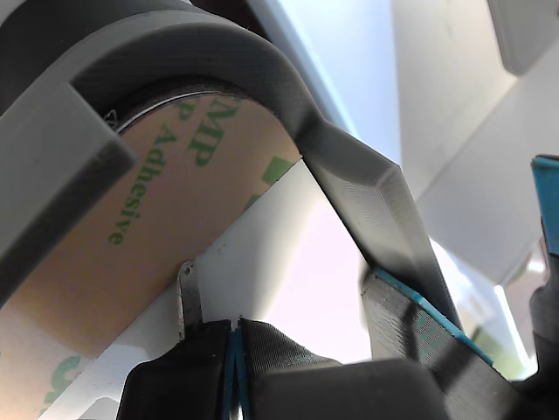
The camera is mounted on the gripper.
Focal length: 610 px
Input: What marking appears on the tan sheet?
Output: Green printed lettering, including "Adhesive"
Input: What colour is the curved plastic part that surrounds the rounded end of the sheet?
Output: The curved plastic part is grey.
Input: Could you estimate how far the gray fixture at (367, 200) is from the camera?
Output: Estimated at 11.8 cm.
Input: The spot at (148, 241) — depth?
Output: Roughly 10.3 cm.
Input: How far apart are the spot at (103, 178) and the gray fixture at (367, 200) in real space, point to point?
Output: It's about 5.9 cm.
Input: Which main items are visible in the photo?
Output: Grey plastic part, adhesive-backed sheet, metal tip, gripper fingers
